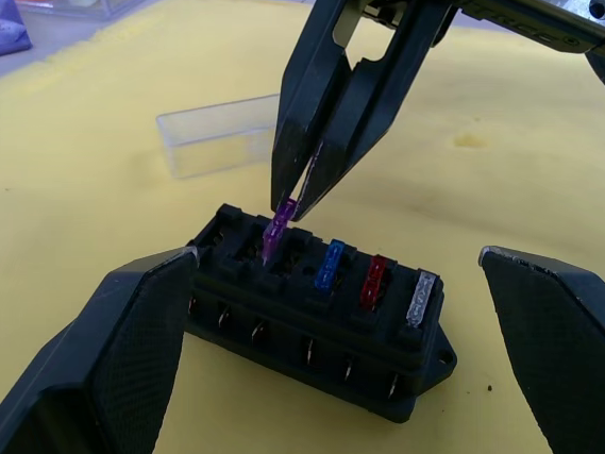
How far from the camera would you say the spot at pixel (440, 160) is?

24.6 cm.

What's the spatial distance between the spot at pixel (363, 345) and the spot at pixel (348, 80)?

7.5 cm.

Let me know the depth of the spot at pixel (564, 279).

7.4 cm.

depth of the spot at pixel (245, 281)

13.2 cm.

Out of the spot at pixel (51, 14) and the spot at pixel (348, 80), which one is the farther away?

The spot at pixel (51, 14).

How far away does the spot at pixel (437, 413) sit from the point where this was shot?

13.5 cm.

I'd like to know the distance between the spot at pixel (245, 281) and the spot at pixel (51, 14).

48.7 cm.

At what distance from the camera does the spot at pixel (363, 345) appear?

12.2 cm.

